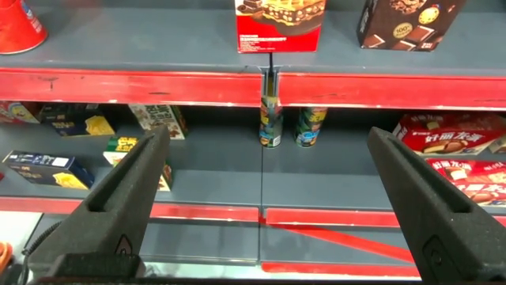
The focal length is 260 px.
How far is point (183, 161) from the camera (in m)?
0.730
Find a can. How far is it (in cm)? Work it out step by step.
Pixel: (311, 115)
Edges: (297, 123), (320, 128)
Size in pixels = √((320 - 297)² + (128 - 123)²) = 24 px
Real size ≈ 6.1 cm
Distance = focal length · real size / size in pixels = 260 · 6.1 / 24 = 66.1 cm
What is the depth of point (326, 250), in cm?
99.2
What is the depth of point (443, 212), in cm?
7.8
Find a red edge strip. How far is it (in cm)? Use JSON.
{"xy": [273, 267], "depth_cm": 100.5}
